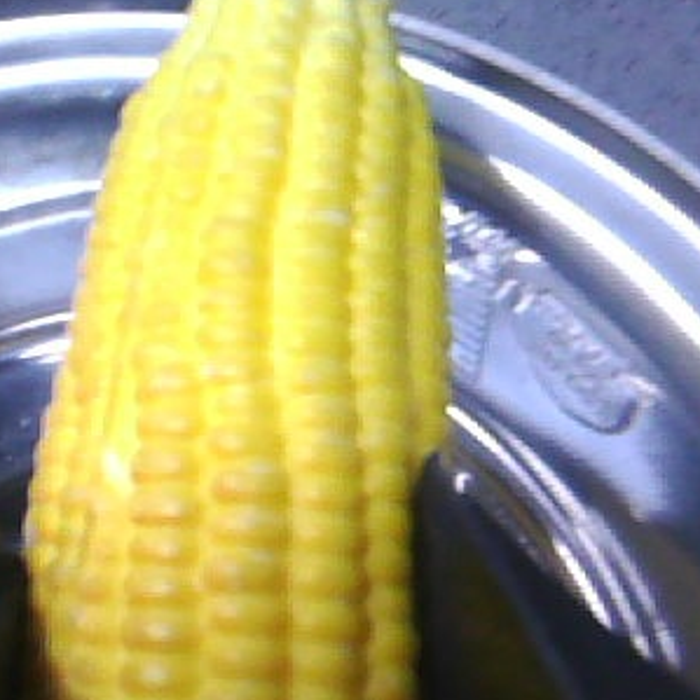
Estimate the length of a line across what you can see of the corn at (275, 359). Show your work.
True span ≈ 3.7 cm
Endpoints: (70, 348), (442, 368)
Span in pixels = √((442 − 70)² + (368 − 348)²) = 373 px
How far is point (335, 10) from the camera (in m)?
0.127
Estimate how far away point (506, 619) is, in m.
0.081
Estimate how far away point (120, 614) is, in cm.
9.4
